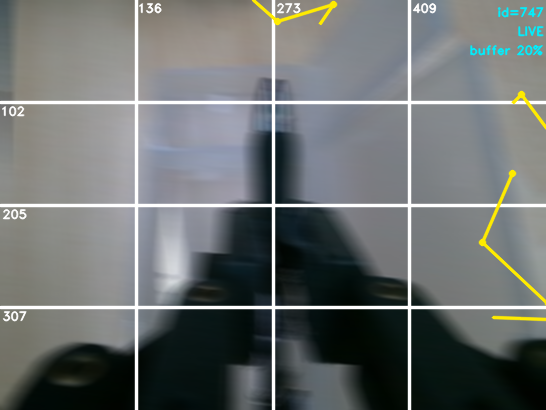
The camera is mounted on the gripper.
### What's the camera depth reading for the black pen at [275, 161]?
around 92 millimetres

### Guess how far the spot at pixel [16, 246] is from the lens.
around 166 millimetres

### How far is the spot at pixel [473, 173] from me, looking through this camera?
around 176 millimetres

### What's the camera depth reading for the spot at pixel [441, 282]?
around 161 millimetres

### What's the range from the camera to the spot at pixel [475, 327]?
around 156 millimetres

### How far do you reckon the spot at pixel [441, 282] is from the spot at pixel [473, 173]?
around 54 millimetres

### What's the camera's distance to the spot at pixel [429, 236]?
around 168 millimetres

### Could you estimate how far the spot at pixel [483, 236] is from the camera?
around 167 millimetres

